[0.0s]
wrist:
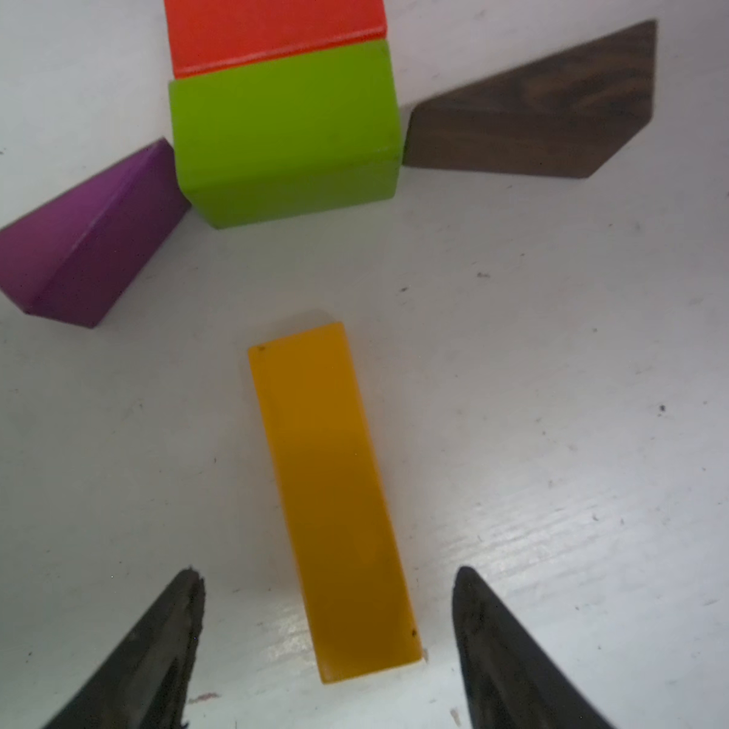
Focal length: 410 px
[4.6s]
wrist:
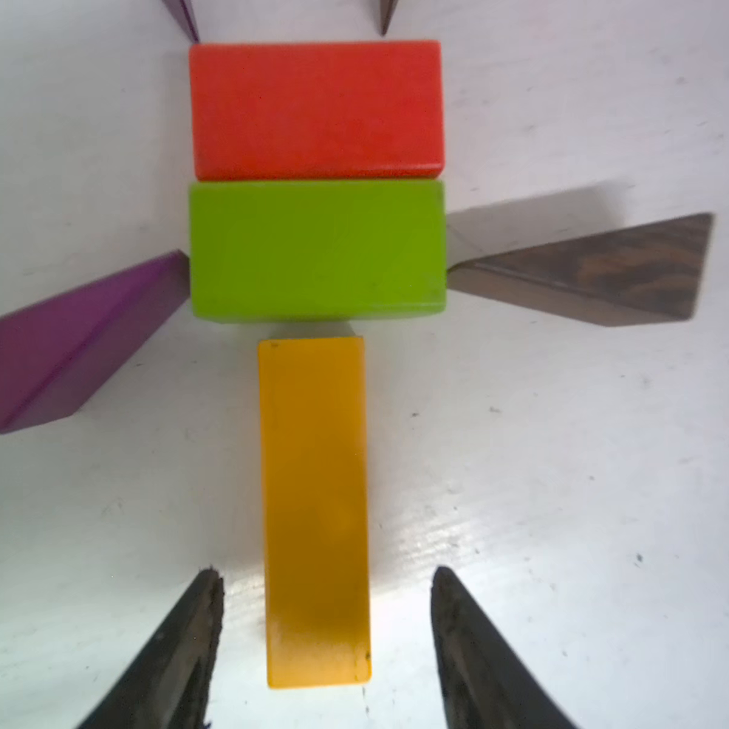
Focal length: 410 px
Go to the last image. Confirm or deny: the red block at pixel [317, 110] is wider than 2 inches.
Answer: No
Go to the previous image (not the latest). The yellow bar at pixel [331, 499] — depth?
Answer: 4.5 inches
